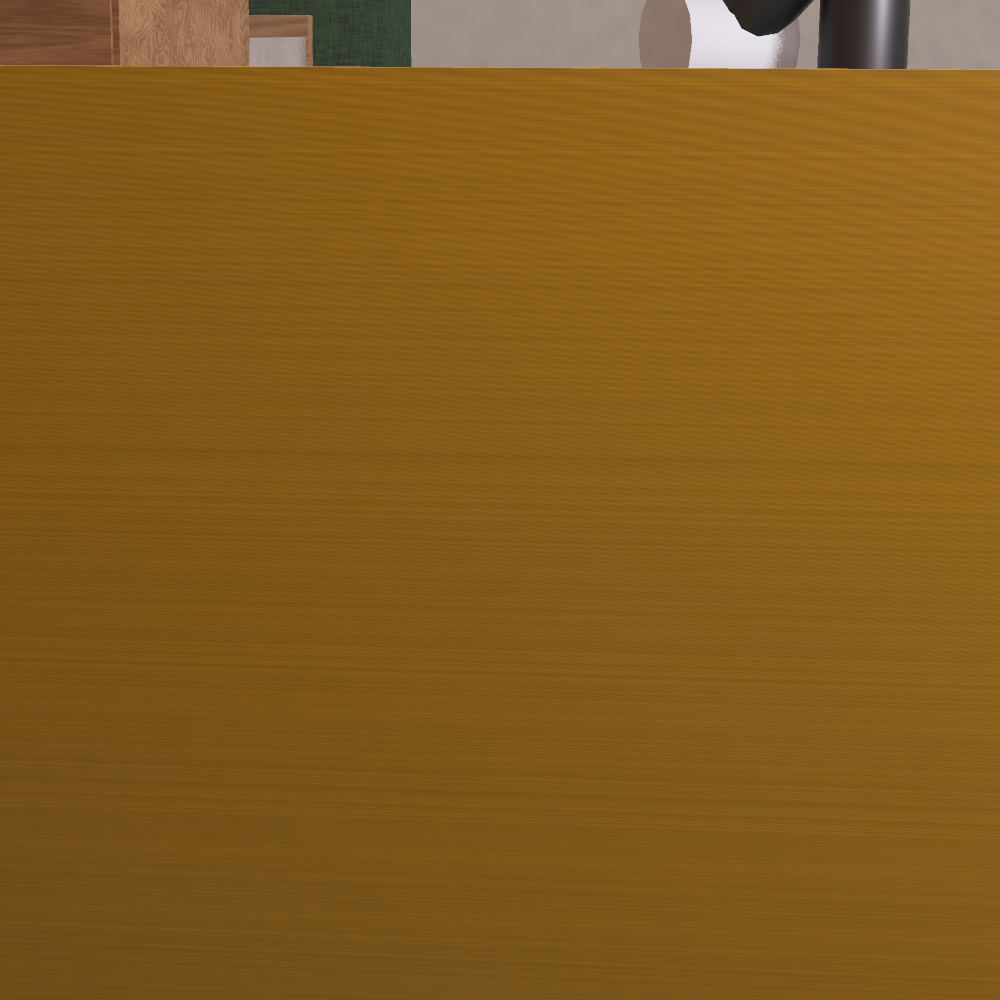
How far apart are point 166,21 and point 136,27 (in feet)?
0.186

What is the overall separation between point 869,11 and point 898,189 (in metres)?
0.673

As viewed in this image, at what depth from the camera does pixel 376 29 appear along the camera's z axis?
9.861ft

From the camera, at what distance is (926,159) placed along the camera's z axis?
134.9 cm

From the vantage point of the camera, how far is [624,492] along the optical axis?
1.402 m

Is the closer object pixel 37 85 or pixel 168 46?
pixel 37 85

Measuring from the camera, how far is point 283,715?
4.752 ft

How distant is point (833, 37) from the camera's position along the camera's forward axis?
6.562ft

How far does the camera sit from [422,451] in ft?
4.623

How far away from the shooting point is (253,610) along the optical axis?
1.438 metres

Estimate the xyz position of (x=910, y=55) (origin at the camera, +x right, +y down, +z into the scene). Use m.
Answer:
(0.803, -0.869, 4.765)

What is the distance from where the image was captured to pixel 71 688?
1.458 metres

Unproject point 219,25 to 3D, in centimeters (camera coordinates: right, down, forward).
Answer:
(-22.9, -38.8, 199.3)

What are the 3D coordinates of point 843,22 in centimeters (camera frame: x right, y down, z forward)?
(28.1, -39.0, 199.2)

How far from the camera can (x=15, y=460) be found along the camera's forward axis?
4.707 ft

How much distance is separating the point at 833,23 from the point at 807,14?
9.306 feet

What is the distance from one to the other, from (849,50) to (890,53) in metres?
0.034

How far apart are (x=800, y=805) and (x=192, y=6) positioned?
0.874m

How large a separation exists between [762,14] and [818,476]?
2.450ft

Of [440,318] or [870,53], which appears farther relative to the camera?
[870,53]

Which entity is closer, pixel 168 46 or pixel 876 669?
pixel 876 669
